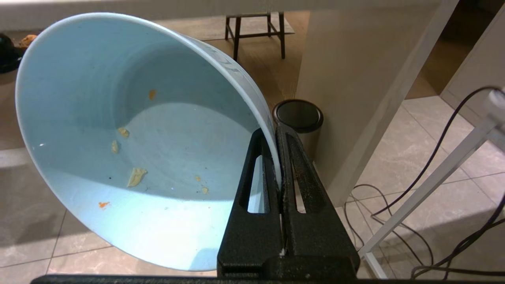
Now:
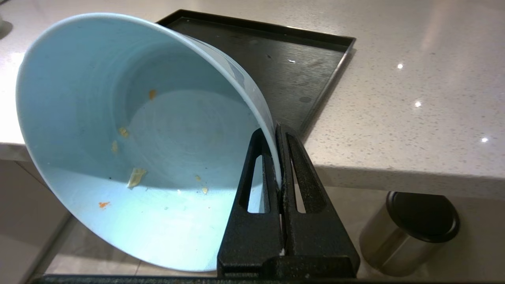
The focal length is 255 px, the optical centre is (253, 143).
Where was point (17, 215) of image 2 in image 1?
out of view
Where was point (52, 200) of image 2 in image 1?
out of view
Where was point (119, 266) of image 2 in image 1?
[33, 244]
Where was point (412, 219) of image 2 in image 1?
[292, 123]
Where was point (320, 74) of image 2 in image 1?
out of view
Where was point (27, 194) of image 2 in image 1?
out of view
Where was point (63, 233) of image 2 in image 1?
out of view
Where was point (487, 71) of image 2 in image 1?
out of view
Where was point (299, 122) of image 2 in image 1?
out of view
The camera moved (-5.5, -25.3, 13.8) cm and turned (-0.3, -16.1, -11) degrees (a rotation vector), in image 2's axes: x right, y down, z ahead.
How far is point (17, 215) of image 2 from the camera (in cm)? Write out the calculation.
Match in image 1: out of view, so can't triangulate
Depth by eye: about 86.6 cm
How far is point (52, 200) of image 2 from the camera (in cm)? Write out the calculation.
Match in image 1: out of view, so can't triangulate
Depth by eye: about 99.4 cm
